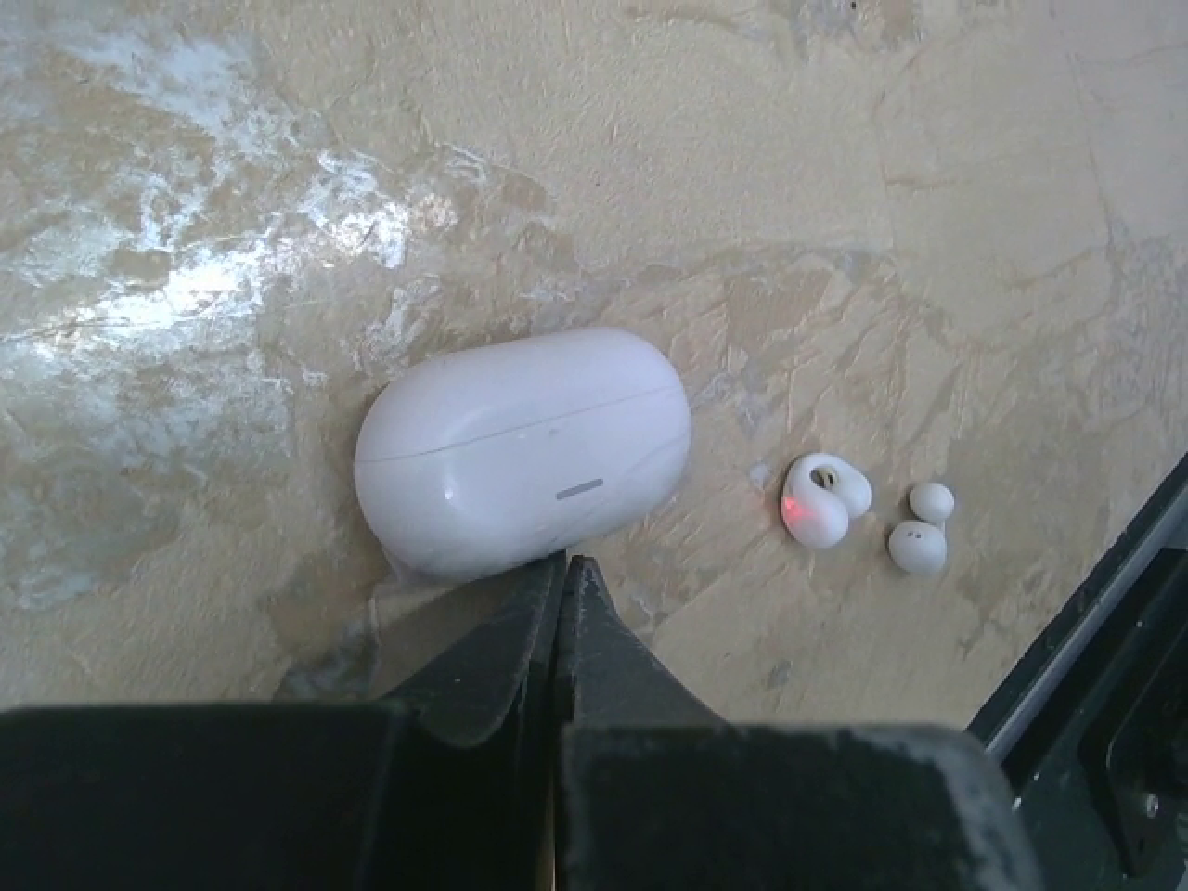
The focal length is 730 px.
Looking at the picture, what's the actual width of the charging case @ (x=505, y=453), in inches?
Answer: 1.5 in
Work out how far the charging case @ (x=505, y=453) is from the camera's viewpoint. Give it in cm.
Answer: 12.0 cm
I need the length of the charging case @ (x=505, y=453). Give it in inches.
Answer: 2.5 in
